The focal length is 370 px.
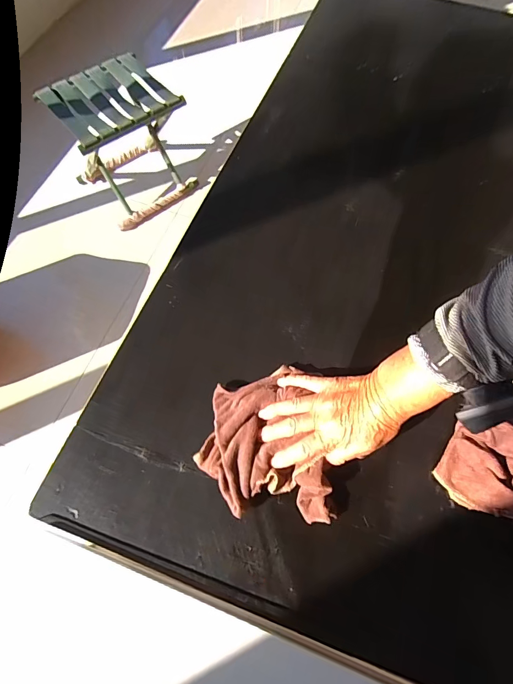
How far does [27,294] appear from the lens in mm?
1046

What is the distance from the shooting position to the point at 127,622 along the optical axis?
18.42 inches

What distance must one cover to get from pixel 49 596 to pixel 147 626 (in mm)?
204

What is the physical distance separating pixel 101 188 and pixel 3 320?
0.535 metres

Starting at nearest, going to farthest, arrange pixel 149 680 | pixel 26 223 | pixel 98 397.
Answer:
pixel 149 680 < pixel 98 397 < pixel 26 223

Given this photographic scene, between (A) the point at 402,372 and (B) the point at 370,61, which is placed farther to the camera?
(B) the point at 370,61

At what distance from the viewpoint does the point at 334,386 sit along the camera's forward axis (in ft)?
1.494

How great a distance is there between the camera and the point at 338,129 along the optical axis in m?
0.801

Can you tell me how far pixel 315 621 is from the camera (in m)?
0.405

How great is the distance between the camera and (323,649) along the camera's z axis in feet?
1.290

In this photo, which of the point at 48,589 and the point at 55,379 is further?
the point at 55,379

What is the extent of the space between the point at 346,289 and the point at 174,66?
5.204 feet

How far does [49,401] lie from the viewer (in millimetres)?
940

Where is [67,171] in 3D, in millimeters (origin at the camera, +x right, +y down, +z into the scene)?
(-608, -550, 1186)

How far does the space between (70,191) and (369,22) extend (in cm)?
100.2

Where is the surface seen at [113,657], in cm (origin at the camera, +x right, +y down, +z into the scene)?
(-16.7, 36.8, 43.1)

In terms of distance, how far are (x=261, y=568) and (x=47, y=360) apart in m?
0.901

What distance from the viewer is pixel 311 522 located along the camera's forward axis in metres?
0.431

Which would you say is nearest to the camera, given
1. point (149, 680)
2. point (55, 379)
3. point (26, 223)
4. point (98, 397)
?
point (149, 680)

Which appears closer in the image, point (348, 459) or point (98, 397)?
point (348, 459)

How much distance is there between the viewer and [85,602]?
1.694ft

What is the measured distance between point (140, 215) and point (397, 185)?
79.7 centimetres

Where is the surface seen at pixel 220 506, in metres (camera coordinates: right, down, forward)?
(-0.043, 0.198, 0.445)
